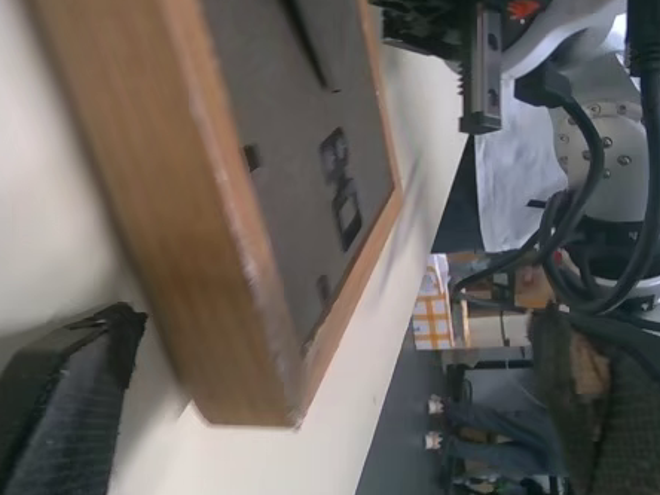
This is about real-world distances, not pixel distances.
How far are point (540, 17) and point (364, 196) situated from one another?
0.102 m

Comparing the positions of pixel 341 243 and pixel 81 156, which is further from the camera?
pixel 341 243

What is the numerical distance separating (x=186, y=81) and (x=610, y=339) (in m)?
0.068

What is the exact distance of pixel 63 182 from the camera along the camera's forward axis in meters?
0.091

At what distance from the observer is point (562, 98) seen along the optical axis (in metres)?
0.249

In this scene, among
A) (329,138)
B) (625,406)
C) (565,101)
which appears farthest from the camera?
(565,101)

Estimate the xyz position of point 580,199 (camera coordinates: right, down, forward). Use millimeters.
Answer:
(112, -21, 274)

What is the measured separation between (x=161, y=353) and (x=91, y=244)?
2.7cm

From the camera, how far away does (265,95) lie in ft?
0.343

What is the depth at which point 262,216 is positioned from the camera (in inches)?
3.90

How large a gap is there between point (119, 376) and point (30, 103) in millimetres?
43

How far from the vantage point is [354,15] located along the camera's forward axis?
0.530 ft

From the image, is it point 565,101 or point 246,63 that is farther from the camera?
point 565,101

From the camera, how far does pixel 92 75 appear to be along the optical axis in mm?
86

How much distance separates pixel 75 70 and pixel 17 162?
1.6 centimetres

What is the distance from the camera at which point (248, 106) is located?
97mm

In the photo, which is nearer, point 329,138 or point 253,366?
point 253,366

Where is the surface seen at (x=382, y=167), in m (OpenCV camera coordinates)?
(0.016, -0.025, 0.187)

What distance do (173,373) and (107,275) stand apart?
0.027m

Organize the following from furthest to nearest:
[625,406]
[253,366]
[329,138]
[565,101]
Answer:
1. [565,101]
2. [329,138]
3. [253,366]
4. [625,406]

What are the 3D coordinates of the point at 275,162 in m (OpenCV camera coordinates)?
(-0.010, -0.015, 0.107)

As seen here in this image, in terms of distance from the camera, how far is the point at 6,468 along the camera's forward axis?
2.17 inches

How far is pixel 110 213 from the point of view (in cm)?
10.1
